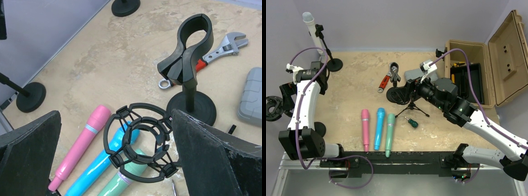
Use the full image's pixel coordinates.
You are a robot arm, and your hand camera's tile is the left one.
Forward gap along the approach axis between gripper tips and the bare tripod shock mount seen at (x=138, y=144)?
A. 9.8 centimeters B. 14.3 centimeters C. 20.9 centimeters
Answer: B
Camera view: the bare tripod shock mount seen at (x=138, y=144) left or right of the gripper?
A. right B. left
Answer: A
